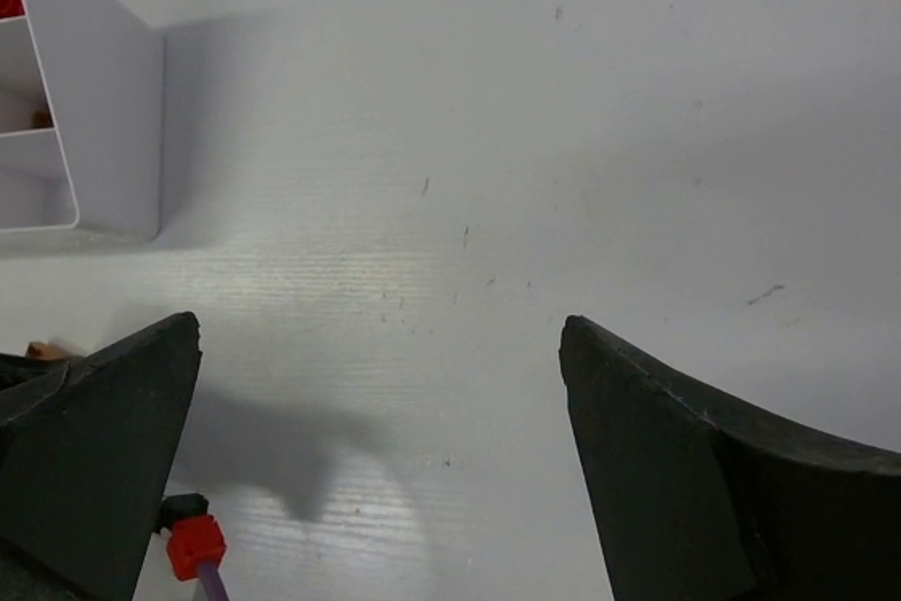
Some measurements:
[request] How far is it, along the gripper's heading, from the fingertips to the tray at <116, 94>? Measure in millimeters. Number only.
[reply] 222
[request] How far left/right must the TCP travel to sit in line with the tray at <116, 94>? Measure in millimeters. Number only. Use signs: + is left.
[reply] +162
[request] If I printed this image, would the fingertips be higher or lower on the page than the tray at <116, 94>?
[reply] lower
